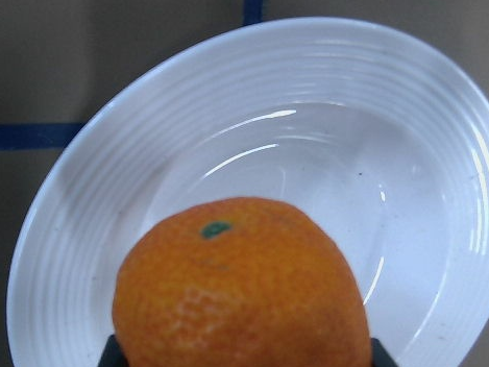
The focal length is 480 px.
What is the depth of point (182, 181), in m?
0.18
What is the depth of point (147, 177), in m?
0.17
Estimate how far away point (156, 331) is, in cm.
12.5
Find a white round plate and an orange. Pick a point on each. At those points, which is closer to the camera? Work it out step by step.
White round plate: pixel (338, 118), depth ≈ 18.6 cm
Orange: pixel (241, 324), depth ≈ 12.1 cm
Comparison: 12.1 < 18.6
Closer: orange
